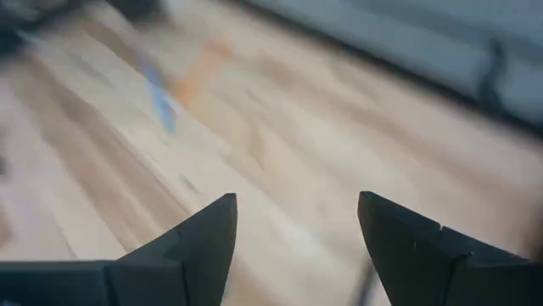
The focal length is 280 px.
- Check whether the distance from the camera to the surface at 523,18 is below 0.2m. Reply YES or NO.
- NO
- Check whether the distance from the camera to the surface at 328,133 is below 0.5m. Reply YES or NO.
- YES
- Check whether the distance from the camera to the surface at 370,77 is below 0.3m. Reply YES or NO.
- NO
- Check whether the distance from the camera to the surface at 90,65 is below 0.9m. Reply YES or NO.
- YES
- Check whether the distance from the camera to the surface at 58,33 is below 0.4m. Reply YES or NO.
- NO
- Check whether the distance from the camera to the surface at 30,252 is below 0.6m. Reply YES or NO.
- YES
